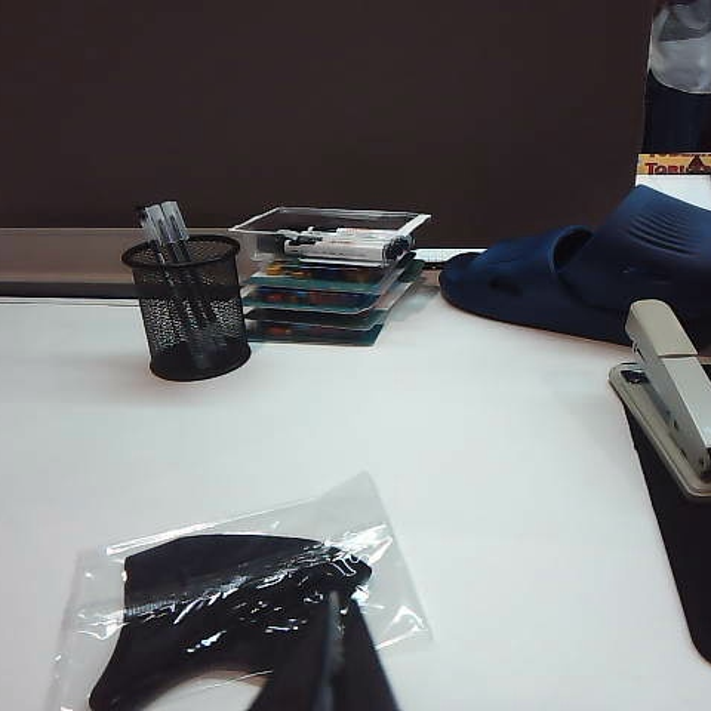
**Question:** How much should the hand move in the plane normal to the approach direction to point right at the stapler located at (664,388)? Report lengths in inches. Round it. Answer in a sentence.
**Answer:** To line the gripper up with the stapler located at (664,388) in its own frame, it should move 7 inches right and 6 inches down.

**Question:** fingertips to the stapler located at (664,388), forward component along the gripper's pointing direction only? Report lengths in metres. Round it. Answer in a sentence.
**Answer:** Ignoring sideways offset, the stapler located at (664,388) is ahead of the fingertips along the tool axis by 0.29 metres.

